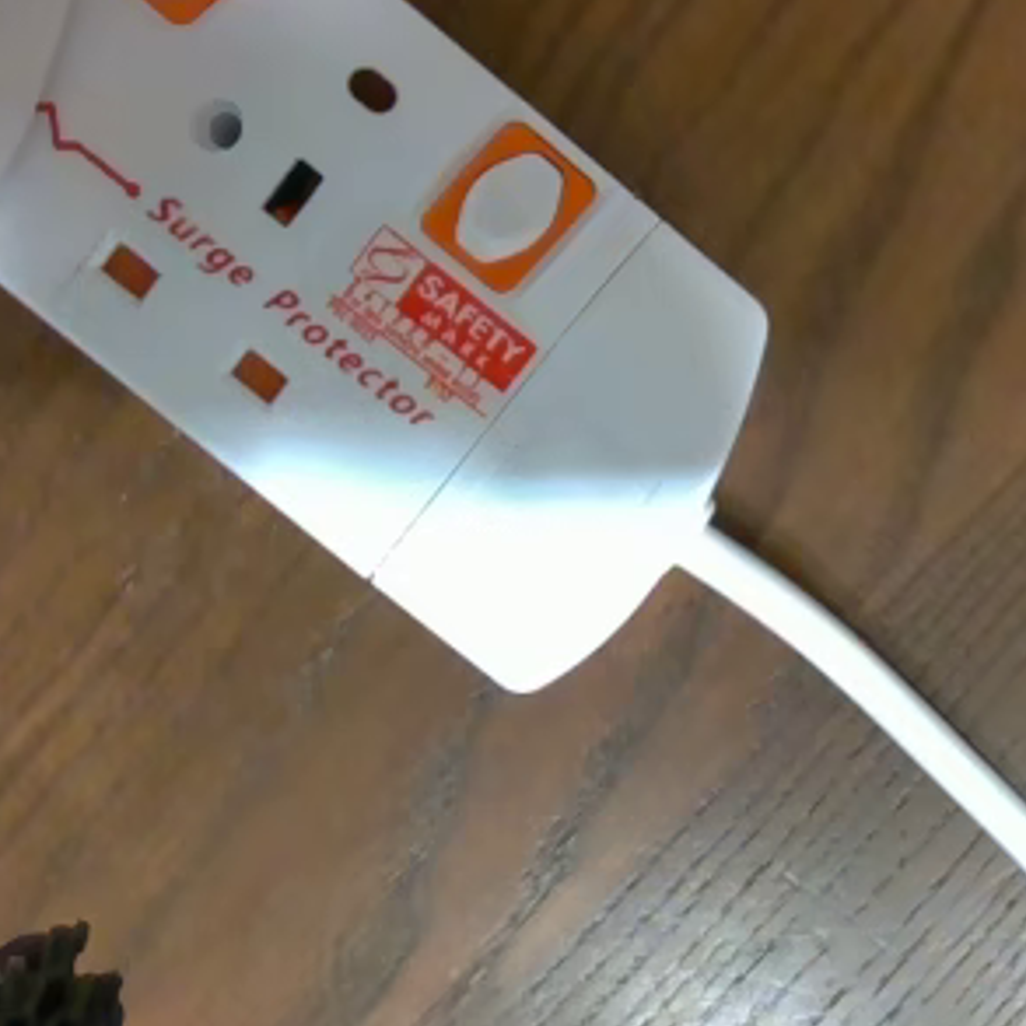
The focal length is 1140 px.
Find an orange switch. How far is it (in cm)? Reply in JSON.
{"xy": [513, 204], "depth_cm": 15.3}
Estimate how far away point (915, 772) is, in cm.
18.9
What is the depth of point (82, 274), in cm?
15.3
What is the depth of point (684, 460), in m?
0.156
